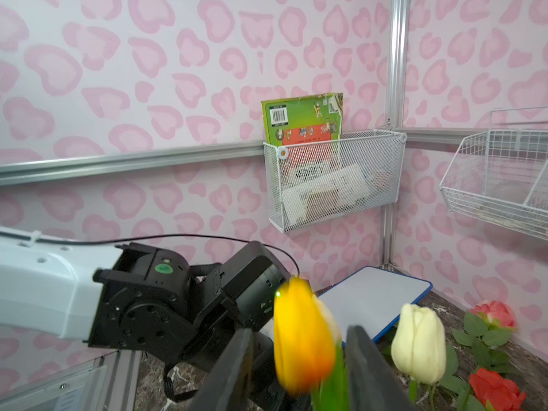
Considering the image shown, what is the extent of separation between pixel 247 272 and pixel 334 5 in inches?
24.51

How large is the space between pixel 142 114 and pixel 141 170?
0.333ft

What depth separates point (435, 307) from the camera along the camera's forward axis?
57.4cm

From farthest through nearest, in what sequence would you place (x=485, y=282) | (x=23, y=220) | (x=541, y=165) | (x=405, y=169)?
1. (x=405, y=169)
2. (x=485, y=282)
3. (x=23, y=220)
4. (x=541, y=165)

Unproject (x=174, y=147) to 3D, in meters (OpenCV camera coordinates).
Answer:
(-0.203, -0.113, 0.527)

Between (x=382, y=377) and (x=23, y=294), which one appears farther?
(x=23, y=294)

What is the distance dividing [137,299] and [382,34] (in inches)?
29.87

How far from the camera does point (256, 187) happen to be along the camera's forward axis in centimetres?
61.0

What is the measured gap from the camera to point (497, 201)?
1.123 feet

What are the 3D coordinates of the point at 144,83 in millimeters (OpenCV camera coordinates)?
(-242, -215, 485)

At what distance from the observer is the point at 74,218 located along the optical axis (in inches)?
19.72

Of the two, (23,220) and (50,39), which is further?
(23,220)

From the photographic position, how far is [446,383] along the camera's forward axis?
40.0 centimetres

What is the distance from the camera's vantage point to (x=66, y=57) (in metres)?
0.441

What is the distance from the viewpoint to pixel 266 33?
533mm

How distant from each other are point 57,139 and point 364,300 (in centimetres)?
70.0

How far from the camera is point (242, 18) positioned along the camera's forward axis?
1.681 feet
